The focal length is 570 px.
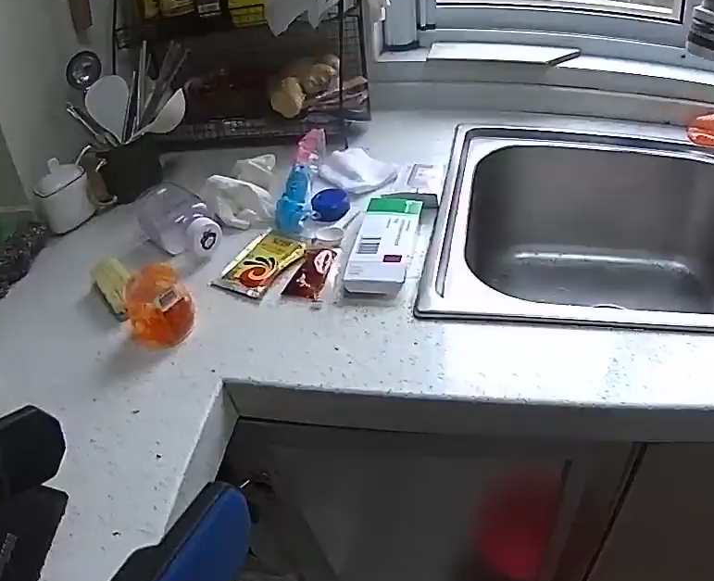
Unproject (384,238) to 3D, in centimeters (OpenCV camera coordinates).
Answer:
(2.5, -4.8, 52.6)

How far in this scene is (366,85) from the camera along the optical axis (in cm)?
79.2

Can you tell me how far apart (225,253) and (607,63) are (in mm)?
603

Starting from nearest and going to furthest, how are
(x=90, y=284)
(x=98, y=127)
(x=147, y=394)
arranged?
(x=147, y=394)
(x=90, y=284)
(x=98, y=127)

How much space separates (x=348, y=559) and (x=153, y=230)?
18.61 inches

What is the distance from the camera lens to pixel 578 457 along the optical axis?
44.4 centimetres

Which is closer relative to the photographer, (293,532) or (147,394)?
(147,394)

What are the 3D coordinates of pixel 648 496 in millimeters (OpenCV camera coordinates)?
(280, 204, 475)

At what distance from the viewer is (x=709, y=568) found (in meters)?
0.59

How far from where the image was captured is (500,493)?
0.51 meters

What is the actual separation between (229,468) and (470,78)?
0.61 metres

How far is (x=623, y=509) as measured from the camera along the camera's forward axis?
0.50m

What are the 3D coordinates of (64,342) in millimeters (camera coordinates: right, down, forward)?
(-300, 46, 516)

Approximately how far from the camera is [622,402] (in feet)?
1.22

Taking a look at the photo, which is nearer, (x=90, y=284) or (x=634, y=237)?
(x=90, y=284)

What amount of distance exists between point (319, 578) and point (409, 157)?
595 millimetres

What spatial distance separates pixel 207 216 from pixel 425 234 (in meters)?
0.23

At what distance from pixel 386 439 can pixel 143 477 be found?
20.4cm

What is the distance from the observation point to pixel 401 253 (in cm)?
50.6

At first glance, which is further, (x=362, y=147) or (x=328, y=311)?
(x=362, y=147)

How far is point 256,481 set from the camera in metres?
0.56

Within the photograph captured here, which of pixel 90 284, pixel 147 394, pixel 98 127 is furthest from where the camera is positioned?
pixel 98 127

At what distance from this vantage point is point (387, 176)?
655 millimetres
